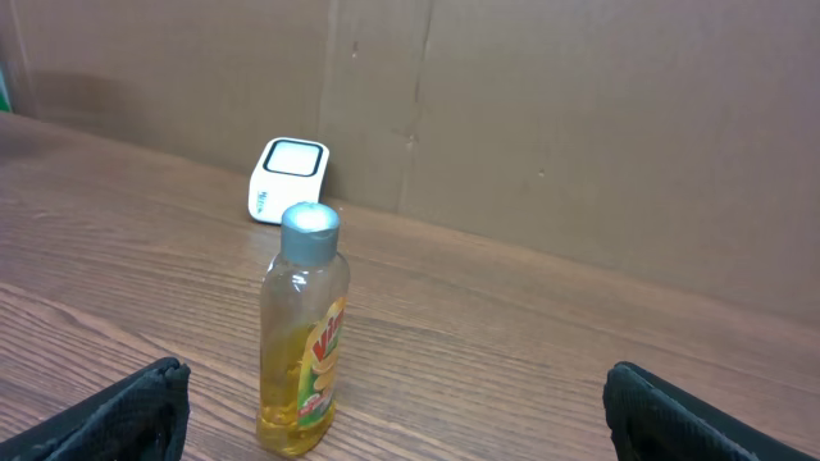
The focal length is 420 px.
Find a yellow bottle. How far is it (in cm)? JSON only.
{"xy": [309, 273], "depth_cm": 22.3}
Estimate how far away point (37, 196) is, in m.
0.518
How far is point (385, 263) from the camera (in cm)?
51.4
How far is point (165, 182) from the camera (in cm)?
62.4
